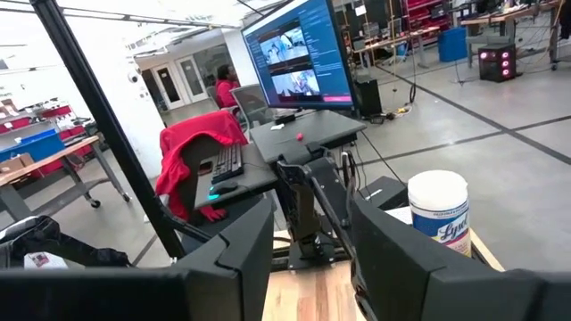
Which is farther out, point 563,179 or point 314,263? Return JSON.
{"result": "point 563,179"}
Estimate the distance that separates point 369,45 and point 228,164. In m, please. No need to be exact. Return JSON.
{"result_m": 5.2}
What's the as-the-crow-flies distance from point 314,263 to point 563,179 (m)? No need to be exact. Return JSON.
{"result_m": 2.3}
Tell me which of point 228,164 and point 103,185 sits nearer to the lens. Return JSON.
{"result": "point 228,164"}
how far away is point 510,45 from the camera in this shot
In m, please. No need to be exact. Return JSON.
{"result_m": 4.1}
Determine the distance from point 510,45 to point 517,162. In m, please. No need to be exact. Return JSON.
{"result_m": 2.7}
